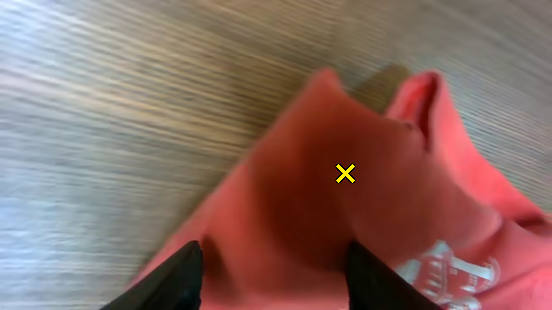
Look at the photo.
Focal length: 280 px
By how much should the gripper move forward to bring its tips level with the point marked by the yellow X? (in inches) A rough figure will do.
1

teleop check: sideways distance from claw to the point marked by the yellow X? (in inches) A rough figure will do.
right by 1

